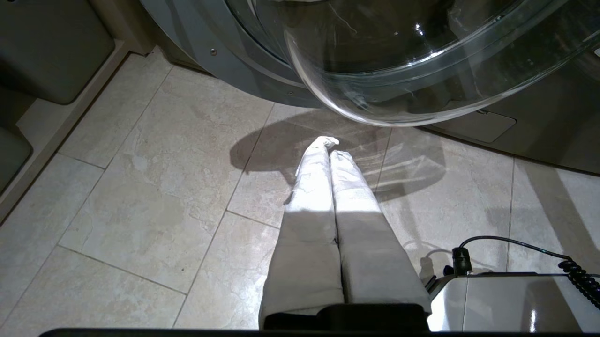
**What's the distance from my viewpoint to the spot at column 267, row 204?**
747 millimetres

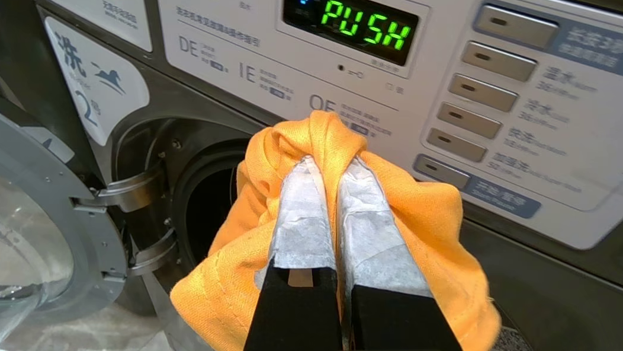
**What's the distance from my viewpoint to the spot at column 112, row 266?**
536 millimetres

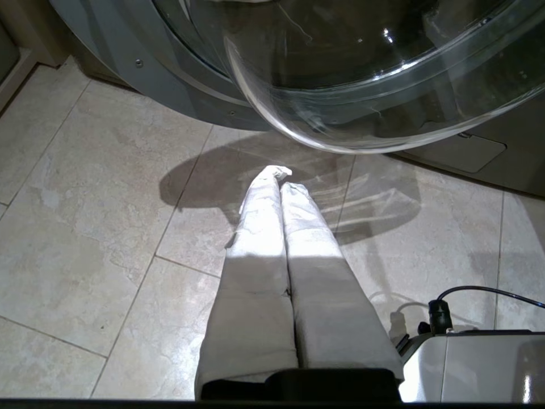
**What's the distance from my viewpoint to the floor at pixel column 51, row 228?**
722 millimetres

